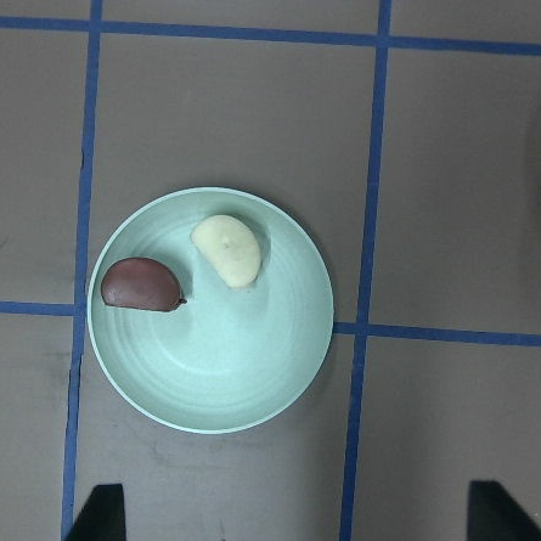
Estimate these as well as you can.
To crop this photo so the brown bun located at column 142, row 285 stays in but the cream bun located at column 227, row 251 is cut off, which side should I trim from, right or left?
right

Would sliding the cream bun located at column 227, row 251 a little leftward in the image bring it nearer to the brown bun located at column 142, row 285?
yes

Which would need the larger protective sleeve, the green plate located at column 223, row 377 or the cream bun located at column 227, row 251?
the green plate

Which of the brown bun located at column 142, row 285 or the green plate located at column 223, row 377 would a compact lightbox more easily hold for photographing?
the brown bun

